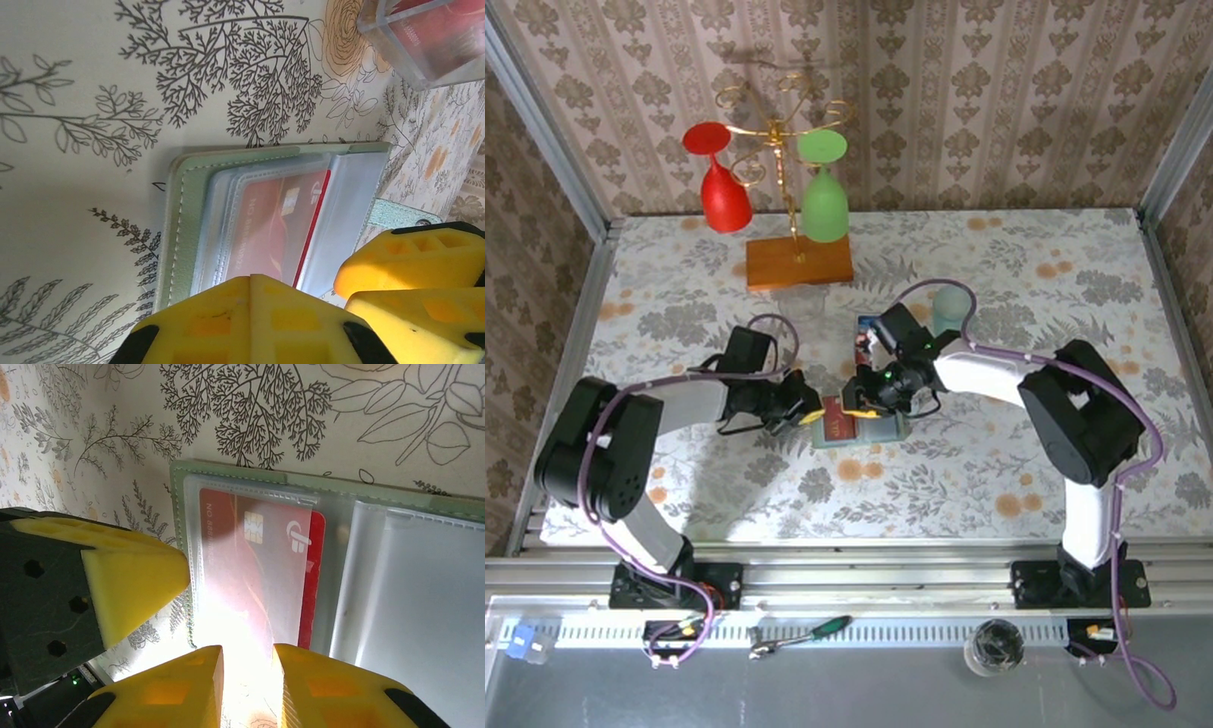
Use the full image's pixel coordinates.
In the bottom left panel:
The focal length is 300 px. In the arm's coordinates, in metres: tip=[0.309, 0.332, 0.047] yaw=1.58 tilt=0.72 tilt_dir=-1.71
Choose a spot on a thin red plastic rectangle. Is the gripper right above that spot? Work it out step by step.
Thin red plastic rectangle: pixel (250, 569)
Where the gripper would land: (289, 624)
Gap right in the picture ≈ -0.019 m
Gap up in the picture ≈ 0.018 m
Picture right, in the arm's axes = (cos(yaw), sin(yaw)) = (cos(1.58), sin(1.58)) = (-0.009, 1.000)
Picture up, in the arm's axes = (-sin(yaw), cos(yaw)) = (-1.000, -0.009)
Move = gap right × picture right + gap up × picture up = -0.019 × (-0.009, 1.000) + 0.018 × (-1.000, -0.009) = (-0.018, -0.019) m
Goal = tip + move = (0.309, 0.332) + (-0.018, -0.019) = (0.291, 0.313) m
Length of the move = √((-0.018)² + (-0.019)²) = 0.026 m
Lined up (within 0.02 m)? 0.026 ≥ 0.02, so no
